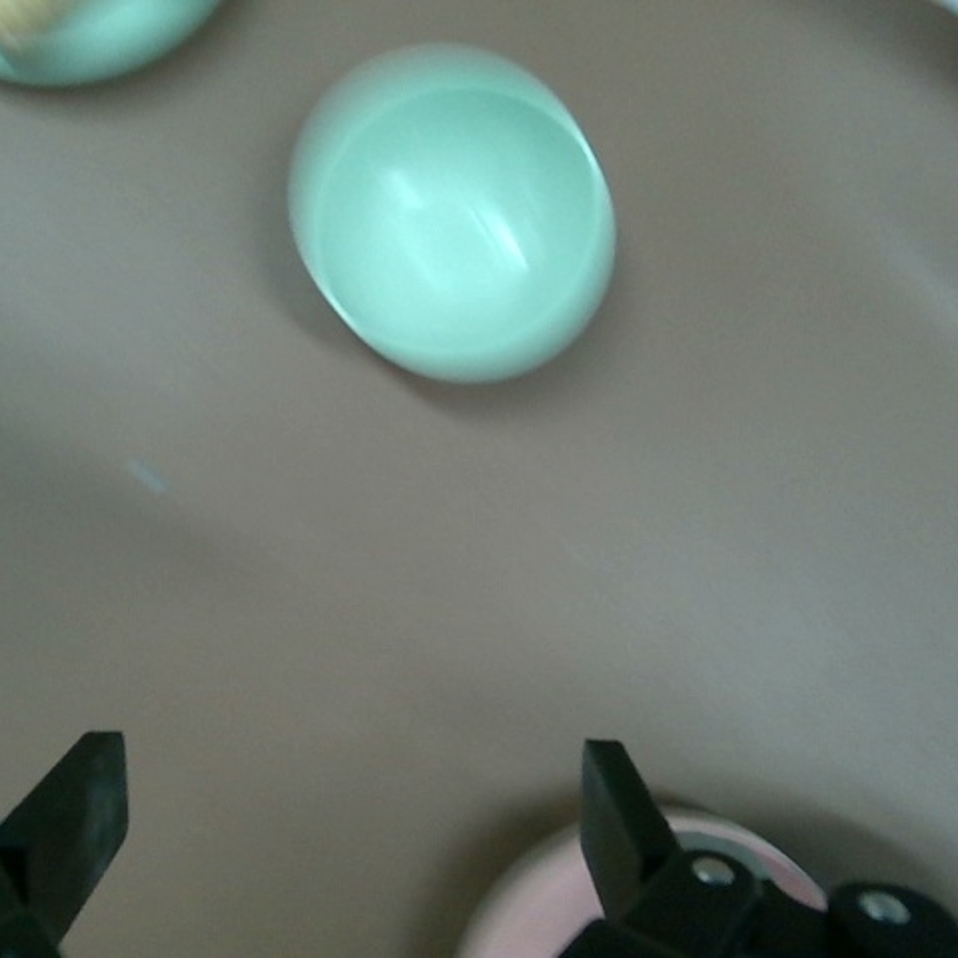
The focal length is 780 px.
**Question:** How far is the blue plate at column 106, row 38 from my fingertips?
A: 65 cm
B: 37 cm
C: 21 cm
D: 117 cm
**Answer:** B

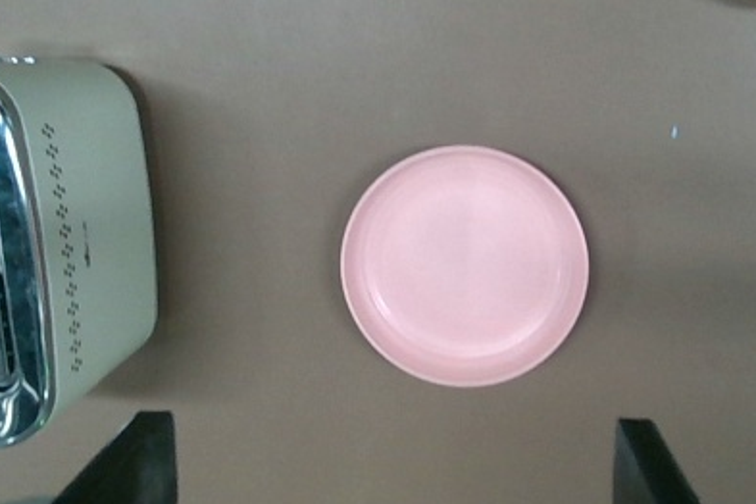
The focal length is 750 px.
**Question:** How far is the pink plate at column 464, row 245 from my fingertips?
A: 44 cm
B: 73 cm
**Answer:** A

